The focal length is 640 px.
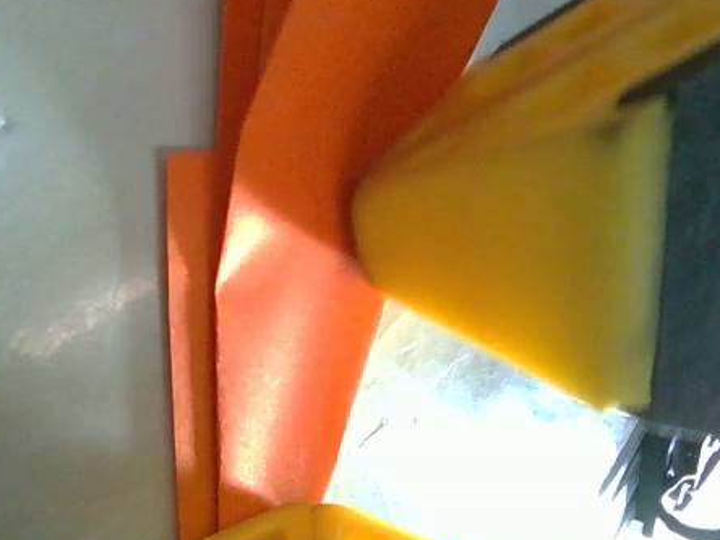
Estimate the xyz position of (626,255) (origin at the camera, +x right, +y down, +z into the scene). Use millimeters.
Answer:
(25, -1, 63)

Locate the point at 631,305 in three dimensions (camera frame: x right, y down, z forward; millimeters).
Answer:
(27, 4, 66)

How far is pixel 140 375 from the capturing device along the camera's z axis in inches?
2.57

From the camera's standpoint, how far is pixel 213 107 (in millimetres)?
67

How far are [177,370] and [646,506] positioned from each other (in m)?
0.305

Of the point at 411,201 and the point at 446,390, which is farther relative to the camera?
the point at 446,390

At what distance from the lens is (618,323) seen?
6.7 cm

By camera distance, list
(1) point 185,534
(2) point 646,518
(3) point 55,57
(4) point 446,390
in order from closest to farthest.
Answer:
(3) point 55,57 → (1) point 185,534 → (4) point 446,390 → (2) point 646,518

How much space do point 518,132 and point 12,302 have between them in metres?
0.052

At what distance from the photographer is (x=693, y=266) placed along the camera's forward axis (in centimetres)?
6.3

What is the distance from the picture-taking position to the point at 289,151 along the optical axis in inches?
2.93

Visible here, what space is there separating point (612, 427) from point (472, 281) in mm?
187

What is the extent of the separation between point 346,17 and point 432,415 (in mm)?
74

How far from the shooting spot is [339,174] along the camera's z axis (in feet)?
0.269

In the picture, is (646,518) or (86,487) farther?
(646,518)

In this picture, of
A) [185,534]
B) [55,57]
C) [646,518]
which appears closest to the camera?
[55,57]

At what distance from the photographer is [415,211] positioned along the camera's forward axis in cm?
7.7

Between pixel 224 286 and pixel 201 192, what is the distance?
0.43 inches

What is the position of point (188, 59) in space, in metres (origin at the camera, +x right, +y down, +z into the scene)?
(-0.017, -0.021, 0.063)

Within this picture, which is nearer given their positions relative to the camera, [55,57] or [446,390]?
[55,57]

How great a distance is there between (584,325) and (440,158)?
0.024 meters

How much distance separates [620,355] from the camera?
6.8 cm

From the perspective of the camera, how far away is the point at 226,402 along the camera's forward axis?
7.4 cm
